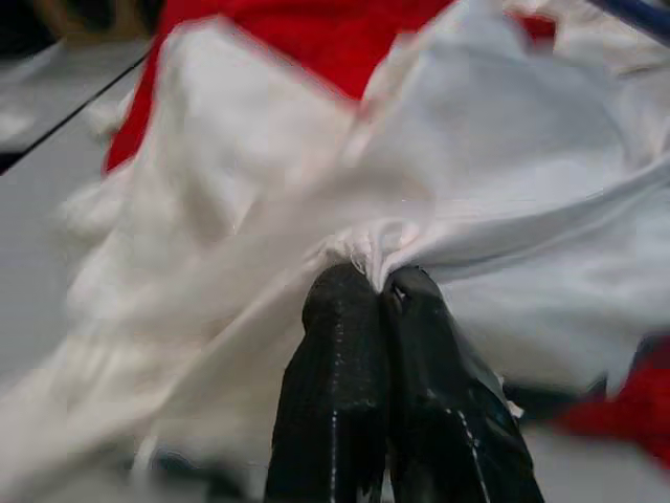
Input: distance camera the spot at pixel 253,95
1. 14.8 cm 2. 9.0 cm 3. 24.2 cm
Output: 3
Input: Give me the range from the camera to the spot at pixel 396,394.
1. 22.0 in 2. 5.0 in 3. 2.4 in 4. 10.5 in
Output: 3
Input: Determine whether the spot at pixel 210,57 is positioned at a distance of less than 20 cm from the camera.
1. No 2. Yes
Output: 1
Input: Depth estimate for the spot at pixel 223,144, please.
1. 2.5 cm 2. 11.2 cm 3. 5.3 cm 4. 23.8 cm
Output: 4
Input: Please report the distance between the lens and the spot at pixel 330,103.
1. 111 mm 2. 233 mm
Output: 2
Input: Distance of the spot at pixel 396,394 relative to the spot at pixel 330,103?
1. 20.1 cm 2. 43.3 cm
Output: 1
